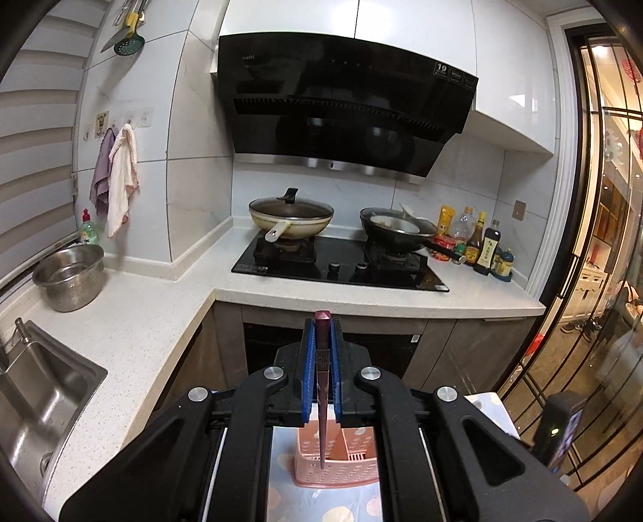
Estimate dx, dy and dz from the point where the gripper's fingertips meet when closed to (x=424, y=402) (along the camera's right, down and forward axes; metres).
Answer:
(0.033, 0.011, -0.065)

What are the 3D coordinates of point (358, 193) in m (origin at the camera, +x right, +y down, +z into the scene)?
(0.173, -0.322, 1.144)

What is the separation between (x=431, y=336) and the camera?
0.77 meters

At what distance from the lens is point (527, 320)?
77.8 centimetres

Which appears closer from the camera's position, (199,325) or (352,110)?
(199,325)

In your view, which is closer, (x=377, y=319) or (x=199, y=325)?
(x=199, y=325)

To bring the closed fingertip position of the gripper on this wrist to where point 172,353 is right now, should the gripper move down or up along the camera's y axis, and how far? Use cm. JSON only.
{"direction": "down", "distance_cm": 15.5}

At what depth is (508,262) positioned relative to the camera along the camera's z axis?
3.104 ft

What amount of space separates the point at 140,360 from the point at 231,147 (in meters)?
0.96

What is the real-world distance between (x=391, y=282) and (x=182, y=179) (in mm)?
753

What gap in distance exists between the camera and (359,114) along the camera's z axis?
80.2 centimetres

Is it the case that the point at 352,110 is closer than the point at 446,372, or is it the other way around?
the point at 352,110

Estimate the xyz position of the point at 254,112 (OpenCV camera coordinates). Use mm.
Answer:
(-264, -579, 815)

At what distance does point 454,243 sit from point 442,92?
70.3 centimetres

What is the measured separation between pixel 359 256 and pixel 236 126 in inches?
29.54

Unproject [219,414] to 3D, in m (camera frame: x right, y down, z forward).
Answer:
(-0.032, 0.047, 0.061)

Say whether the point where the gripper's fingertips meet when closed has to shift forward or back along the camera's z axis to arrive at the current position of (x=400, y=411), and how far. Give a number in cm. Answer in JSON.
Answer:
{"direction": "back", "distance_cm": 7.3}

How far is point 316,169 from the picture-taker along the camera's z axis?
3.602 ft

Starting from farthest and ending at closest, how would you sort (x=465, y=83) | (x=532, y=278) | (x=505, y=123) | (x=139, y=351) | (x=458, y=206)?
(x=458, y=206)
(x=532, y=278)
(x=505, y=123)
(x=465, y=83)
(x=139, y=351)

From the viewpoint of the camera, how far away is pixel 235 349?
2.550ft

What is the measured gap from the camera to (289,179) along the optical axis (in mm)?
1113

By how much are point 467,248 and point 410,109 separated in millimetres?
722

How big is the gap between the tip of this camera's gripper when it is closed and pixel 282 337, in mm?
668

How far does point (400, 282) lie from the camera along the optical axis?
825mm

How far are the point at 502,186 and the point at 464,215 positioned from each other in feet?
1.13

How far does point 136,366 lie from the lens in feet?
1.14

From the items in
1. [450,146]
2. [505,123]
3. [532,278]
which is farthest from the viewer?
[450,146]
